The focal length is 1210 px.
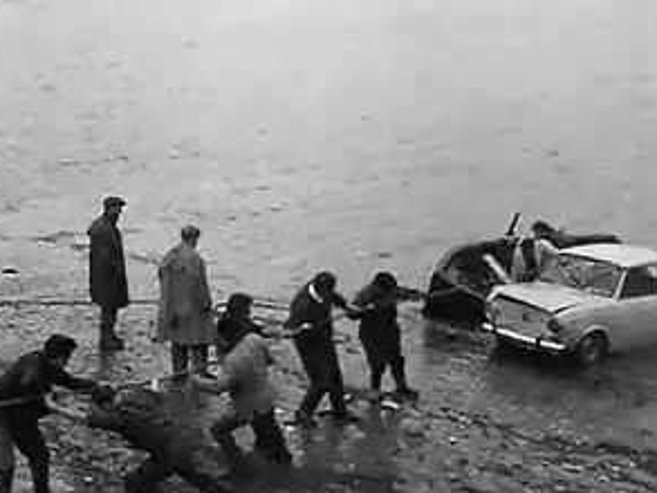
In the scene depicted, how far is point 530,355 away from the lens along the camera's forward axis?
14373 mm

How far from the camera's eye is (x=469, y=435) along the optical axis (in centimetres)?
1163

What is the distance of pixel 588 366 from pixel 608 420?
1.56 meters

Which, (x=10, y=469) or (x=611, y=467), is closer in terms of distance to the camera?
(x=10, y=469)

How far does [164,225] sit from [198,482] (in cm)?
1426

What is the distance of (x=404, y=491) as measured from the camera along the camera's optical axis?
10.1 metres

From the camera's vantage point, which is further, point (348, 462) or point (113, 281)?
point (113, 281)

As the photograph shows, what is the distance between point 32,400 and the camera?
337 inches

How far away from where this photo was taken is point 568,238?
16.3m

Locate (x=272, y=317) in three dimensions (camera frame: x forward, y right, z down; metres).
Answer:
(16.00, -0.74, 0.94)

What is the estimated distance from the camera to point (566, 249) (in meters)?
15.2

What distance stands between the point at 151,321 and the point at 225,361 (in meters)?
5.50

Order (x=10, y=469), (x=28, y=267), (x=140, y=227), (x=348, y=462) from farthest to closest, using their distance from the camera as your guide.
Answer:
1. (x=140, y=227)
2. (x=28, y=267)
3. (x=348, y=462)
4. (x=10, y=469)

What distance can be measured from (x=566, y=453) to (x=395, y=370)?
1838 millimetres

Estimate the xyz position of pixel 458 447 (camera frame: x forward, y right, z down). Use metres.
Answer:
(11.27, 1.18, 1.85)

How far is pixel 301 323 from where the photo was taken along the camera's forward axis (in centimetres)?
1117

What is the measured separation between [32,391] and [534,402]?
6.07m

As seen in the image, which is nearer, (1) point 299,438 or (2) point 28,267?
(1) point 299,438

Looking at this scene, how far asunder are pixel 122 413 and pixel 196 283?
3.34 meters

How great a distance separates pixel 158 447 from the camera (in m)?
8.95

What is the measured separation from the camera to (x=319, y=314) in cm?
1115

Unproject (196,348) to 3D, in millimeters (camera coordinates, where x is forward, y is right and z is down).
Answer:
(12342, -1356, 1049)

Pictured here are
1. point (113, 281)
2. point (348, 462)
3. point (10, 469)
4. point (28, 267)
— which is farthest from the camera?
point (28, 267)
